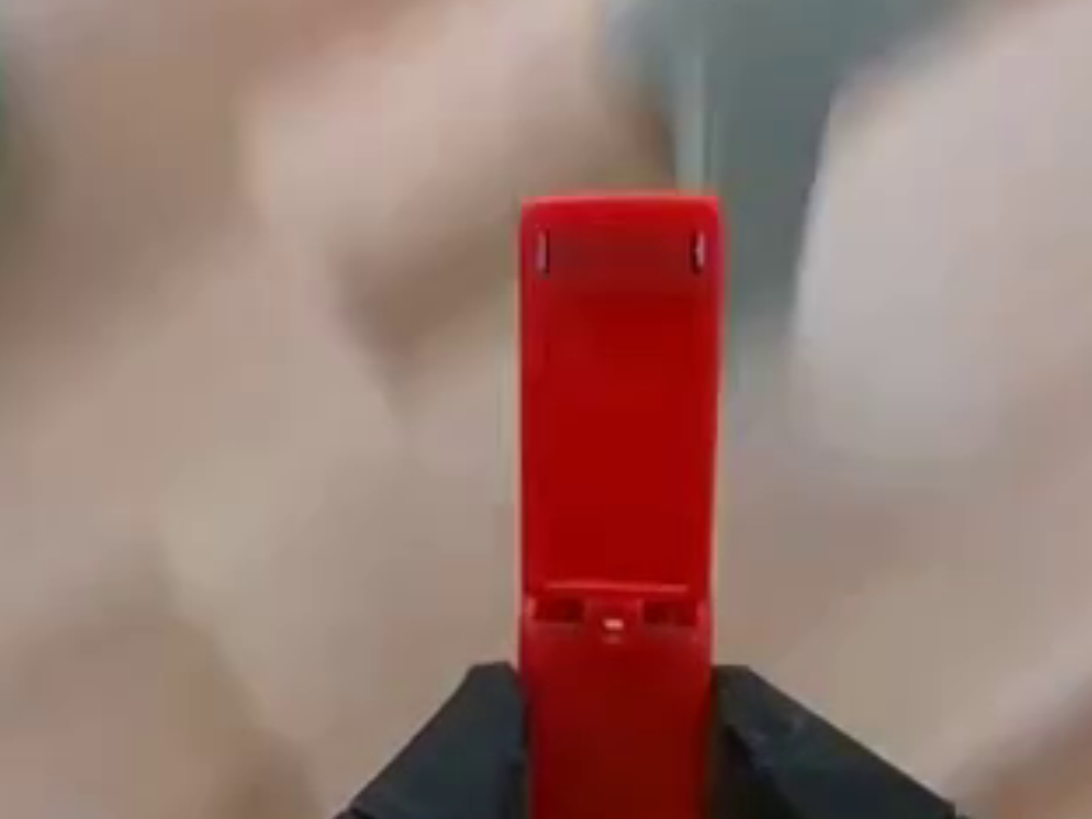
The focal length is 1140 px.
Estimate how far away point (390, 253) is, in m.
0.162
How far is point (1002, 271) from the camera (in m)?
0.169
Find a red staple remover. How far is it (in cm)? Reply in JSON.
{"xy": [614, 250], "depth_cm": 9.1}
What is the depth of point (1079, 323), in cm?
17.0
